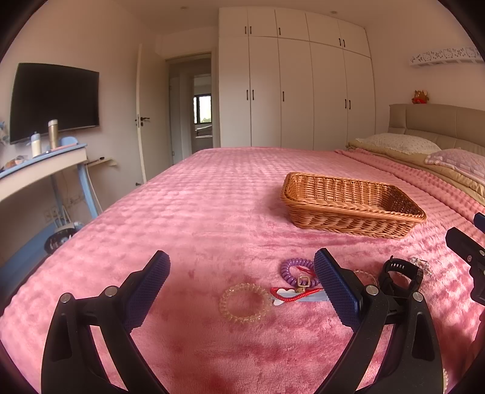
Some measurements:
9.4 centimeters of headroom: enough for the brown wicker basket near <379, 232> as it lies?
Yes.
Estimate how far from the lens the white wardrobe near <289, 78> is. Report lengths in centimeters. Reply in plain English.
The white wardrobe near <289, 78> sits 179.2 centimeters from the camera.
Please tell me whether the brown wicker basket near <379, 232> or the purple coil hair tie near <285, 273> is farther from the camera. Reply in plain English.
Of the pair the brown wicker basket near <379, 232> and the purple coil hair tie near <285, 273>, the one farther out is the brown wicker basket.
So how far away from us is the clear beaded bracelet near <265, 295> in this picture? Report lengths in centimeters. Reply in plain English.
Relative to the camera, the clear beaded bracelet near <265, 295> sits at a depth of 18.0 centimeters.
